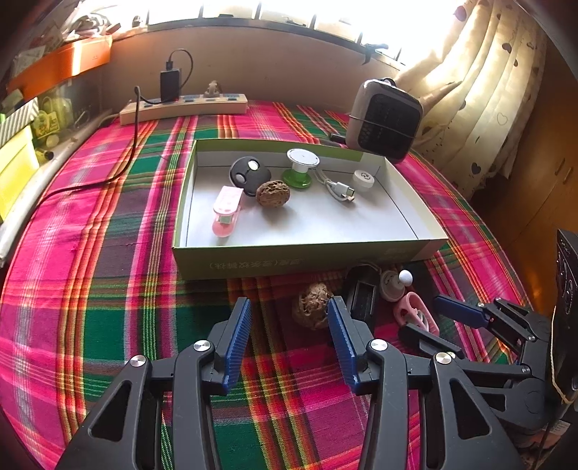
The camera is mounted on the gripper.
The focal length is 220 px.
If a function returns true when its first argument is farther from the camera, does `check(the walnut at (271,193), the power strip)` return true?
=> no
If pixels are streamed from the bottom row upward, does the power strip arrive after the pink clip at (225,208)?
=> yes
Would `dist(the walnut) > dist(the power strip)` evaluate to true, with dist measured from the camera?
=> no
